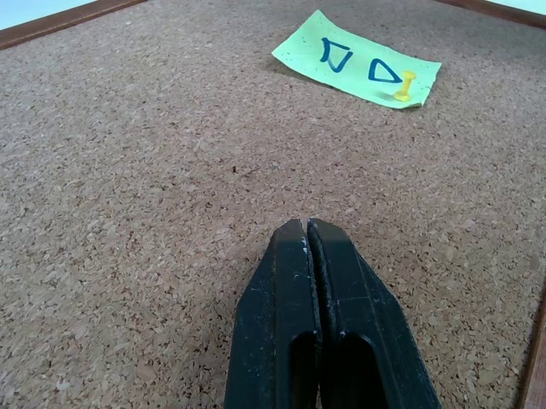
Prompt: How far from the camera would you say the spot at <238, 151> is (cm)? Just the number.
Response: 13.1

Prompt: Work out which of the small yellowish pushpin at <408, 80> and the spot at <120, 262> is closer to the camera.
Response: spot at <120, 262>

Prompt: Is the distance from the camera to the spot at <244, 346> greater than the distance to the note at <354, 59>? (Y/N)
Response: N

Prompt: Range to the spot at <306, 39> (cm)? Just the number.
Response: 18.4

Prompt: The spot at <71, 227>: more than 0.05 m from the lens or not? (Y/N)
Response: Y

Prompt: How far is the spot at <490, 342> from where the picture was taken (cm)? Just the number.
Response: 8.9

